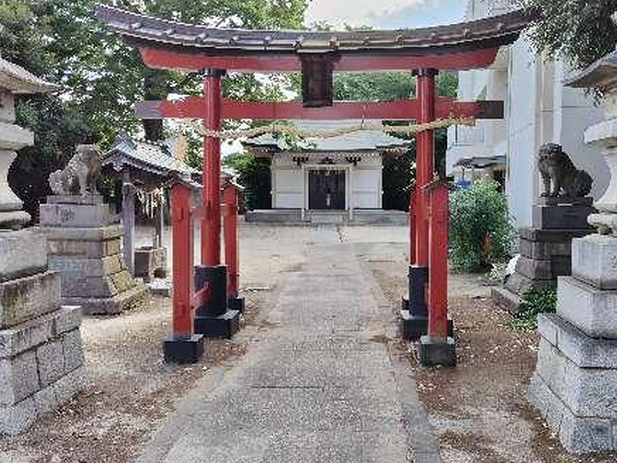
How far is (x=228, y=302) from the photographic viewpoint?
356 inches

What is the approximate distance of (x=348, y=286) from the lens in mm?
12374

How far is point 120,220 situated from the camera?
42.2 feet

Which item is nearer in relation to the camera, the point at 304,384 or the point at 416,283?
the point at 304,384

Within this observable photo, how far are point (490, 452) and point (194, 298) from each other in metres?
4.09

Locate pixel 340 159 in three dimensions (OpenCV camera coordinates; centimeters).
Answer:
(174, -389, 3261)

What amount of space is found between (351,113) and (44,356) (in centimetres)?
503

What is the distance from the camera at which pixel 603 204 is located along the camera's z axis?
15.0ft

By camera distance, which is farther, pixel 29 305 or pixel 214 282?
pixel 214 282

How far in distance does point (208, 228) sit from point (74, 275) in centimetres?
322

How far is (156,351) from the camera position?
292 inches

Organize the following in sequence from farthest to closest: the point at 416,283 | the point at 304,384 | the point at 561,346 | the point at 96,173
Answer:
the point at 96,173, the point at 416,283, the point at 304,384, the point at 561,346

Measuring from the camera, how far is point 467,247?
46.5 ft

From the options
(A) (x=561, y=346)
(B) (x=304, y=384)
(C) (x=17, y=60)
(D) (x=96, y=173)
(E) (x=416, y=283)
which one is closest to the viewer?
(A) (x=561, y=346)

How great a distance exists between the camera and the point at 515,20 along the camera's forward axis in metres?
7.55

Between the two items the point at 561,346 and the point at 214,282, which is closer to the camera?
the point at 561,346

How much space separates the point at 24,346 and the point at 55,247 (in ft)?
18.3

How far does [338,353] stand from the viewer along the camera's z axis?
23.4 ft

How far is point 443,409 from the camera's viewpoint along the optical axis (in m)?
5.28

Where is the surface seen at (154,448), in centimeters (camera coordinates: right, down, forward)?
(-112, 159, 450)

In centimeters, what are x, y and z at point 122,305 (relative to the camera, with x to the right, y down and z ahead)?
(-303, 120, 1005)

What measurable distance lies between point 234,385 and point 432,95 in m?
4.47

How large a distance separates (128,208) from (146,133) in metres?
14.0
